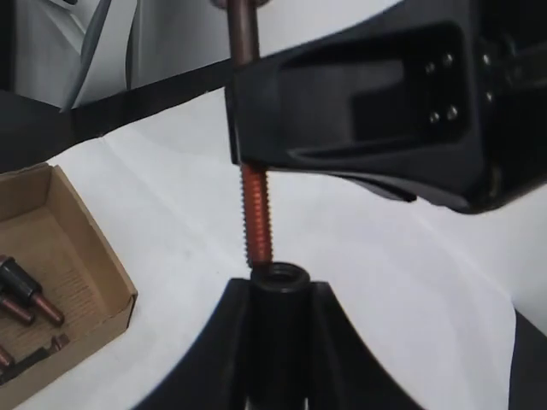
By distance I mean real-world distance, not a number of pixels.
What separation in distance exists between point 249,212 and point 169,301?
0.962 ft

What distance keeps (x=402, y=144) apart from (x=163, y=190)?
14.79 inches

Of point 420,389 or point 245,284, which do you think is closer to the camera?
point 245,284

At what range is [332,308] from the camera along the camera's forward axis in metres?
0.101

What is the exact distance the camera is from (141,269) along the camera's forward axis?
0.395 meters

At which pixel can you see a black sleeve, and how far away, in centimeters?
[278,280], 10.8 centimeters

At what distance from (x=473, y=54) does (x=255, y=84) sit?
0.060 meters

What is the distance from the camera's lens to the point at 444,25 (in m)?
0.113

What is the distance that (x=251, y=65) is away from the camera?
11.7cm

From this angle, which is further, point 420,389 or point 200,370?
point 420,389

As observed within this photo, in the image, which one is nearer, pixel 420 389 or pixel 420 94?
pixel 420 94

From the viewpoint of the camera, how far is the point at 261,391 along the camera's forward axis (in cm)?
10.4

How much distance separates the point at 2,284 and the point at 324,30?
0.415 metres

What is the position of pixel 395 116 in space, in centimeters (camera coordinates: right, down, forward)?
(3.6, -2.1, 12.5)

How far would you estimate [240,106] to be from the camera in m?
0.119

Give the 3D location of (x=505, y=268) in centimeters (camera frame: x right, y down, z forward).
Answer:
(29.6, 10.4, 54.4)

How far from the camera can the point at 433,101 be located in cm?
12.5

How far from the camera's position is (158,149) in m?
0.503
